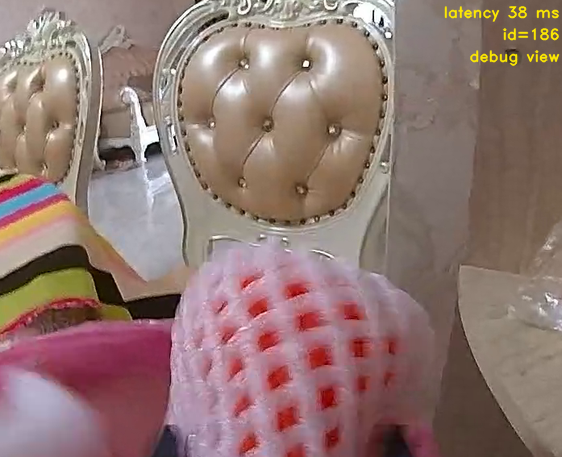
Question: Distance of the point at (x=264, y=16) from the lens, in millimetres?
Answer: The point at (x=264, y=16) sits about 892 mm away.

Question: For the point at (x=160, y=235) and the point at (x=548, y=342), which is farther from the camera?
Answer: The more distant is the point at (x=160, y=235).

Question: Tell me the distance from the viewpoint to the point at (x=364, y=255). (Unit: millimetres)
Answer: I'd say 904 mm.

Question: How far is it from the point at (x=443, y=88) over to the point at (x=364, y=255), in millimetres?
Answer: Estimated: 633 mm.

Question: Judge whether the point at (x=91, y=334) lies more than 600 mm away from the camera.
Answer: no

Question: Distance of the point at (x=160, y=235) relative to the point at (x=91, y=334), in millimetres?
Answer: Estimated: 2550 mm.

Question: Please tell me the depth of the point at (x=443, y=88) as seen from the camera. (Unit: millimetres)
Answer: 289 mm.

